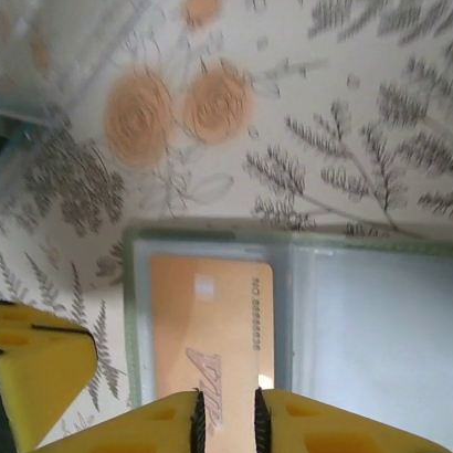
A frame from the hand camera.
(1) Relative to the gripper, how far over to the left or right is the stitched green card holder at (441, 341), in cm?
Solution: right by 6.1 centimetres
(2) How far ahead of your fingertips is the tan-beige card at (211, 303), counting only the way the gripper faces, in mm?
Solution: 71 millimetres
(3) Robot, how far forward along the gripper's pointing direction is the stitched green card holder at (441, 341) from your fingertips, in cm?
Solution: 2.9 centimetres
